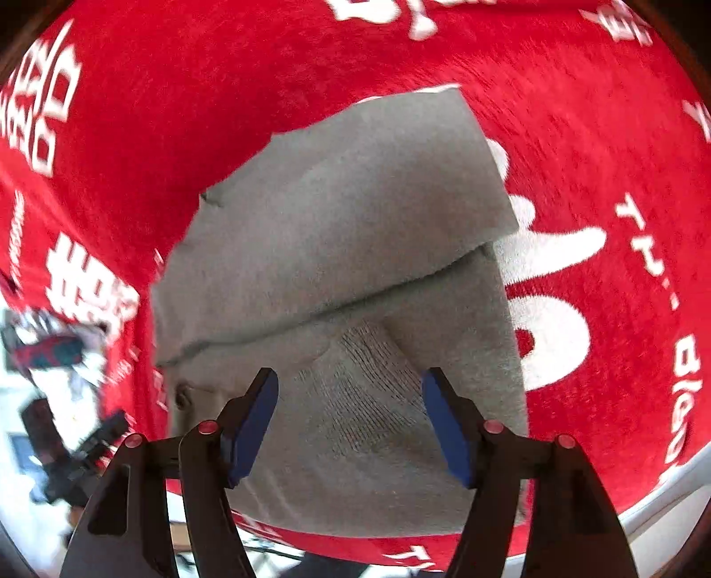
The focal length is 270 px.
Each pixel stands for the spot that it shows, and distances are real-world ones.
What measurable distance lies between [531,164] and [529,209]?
1.67 inches

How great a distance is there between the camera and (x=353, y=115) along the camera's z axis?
0.222 meters

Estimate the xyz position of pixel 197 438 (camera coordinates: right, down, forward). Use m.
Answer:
(-0.047, 0.042, 0.068)

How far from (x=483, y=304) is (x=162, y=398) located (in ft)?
1.499

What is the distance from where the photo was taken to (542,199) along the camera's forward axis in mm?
143

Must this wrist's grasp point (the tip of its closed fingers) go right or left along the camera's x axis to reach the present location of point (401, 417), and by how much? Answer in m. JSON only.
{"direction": "right", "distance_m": 0.032}

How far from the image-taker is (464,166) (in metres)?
0.163

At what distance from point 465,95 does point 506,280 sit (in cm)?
18.2

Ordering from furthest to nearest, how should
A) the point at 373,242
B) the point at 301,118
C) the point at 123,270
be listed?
the point at 123,270 > the point at 301,118 > the point at 373,242

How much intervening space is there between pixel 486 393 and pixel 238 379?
0.210 meters

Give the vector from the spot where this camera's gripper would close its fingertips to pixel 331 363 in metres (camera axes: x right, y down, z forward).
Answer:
(-0.013, 0.006, 0.059)

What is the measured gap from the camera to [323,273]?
207mm

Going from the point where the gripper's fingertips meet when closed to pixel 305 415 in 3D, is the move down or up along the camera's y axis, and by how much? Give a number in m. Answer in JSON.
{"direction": "down", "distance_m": 0.049}

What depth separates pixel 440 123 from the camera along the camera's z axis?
176 mm

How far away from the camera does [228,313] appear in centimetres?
25.6

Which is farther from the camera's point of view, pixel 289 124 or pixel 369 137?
pixel 289 124

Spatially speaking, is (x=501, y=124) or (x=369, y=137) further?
(x=369, y=137)

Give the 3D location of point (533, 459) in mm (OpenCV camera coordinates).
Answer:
(58, 49, 60)

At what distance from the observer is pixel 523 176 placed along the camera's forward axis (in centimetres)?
15.1

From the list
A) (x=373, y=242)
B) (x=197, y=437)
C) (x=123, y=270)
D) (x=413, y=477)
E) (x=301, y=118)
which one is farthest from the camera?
(x=123, y=270)

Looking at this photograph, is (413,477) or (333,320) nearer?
(413,477)

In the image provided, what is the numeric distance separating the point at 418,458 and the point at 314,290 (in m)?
0.142

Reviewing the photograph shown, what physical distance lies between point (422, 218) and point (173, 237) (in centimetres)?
41.4

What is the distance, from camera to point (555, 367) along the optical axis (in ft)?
0.416

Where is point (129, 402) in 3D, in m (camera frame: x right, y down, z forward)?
(-0.533, 0.241, 0.469)

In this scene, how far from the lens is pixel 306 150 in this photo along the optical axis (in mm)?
248

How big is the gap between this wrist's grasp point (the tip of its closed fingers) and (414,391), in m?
0.050
